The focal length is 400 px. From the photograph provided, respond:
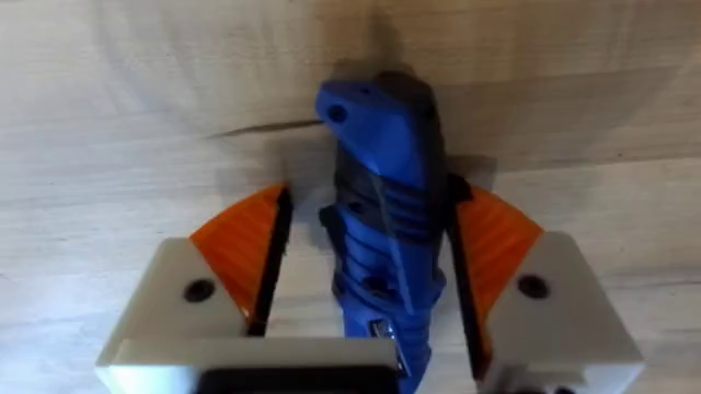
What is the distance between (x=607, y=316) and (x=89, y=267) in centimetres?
24.8

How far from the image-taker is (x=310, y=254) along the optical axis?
8.83 inches

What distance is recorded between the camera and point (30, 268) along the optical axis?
219 mm

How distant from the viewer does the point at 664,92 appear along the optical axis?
173 mm

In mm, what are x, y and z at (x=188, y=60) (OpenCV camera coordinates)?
(-65, -51, 157)

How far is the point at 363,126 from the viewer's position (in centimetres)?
16.6

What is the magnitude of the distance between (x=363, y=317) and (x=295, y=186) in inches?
2.91

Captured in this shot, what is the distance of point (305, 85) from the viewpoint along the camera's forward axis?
164mm

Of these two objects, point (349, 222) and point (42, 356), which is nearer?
point (349, 222)

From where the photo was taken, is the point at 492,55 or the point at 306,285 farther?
the point at 306,285

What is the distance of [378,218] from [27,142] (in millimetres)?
158

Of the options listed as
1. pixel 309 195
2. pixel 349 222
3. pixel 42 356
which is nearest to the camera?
pixel 349 222

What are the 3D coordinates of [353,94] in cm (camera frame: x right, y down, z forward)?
(-0.1, -4.1, 16.9)

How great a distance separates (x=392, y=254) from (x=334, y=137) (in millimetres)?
58

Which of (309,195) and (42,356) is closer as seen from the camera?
(309,195)

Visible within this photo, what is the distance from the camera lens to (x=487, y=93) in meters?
0.17

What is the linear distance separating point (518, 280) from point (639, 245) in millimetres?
148

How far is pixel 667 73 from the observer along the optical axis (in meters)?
0.17

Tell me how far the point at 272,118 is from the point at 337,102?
2.9 centimetres

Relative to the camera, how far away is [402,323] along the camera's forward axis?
0.637ft

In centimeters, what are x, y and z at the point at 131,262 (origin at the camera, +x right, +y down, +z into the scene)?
(-12.2, 3.9, 21.9)

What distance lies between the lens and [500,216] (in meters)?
0.17

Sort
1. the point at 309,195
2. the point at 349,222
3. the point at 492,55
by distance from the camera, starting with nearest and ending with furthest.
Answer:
the point at 492,55 → the point at 349,222 → the point at 309,195
